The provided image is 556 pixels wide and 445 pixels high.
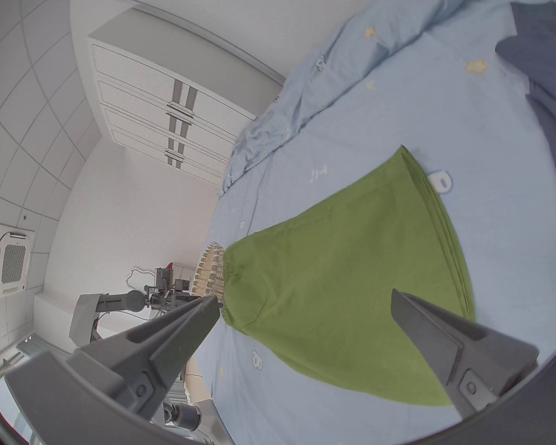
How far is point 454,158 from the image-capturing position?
0.14 metres

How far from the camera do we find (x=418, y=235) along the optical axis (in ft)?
0.53

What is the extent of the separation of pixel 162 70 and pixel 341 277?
1.56 metres

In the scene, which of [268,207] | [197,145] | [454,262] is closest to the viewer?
[454,262]

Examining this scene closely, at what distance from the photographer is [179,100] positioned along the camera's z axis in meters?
1.18

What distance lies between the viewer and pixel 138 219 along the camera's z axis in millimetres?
2822

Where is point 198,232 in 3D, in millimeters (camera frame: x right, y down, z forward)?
(-1398, 179, 3191)

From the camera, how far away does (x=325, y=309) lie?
232 millimetres

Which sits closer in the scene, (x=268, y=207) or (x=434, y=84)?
(x=434, y=84)

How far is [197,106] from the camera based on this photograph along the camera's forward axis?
4.014ft

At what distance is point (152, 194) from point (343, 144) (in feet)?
10.97

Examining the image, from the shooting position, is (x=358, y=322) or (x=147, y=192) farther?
(x=147, y=192)

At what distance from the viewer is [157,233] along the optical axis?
297.7 centimetres

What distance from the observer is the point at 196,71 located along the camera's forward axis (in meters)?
1.02

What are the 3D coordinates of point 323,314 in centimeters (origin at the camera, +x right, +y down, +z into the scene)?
(5.8, 12.2, 23.1)

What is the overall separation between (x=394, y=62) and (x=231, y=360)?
2.631 feet

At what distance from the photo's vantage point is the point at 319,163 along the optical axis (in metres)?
0.38

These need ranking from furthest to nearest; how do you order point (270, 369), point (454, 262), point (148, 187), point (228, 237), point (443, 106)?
point (148, 187), point (228, 237), point (270, 369), point (443, 106), point (454, 262)

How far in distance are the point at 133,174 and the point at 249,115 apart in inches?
103.87

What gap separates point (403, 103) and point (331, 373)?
1.289 feet

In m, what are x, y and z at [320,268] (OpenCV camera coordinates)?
(0.058, 0.065, 0.252)

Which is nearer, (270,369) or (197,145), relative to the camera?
(270,369)

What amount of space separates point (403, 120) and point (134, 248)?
3850 millimetres
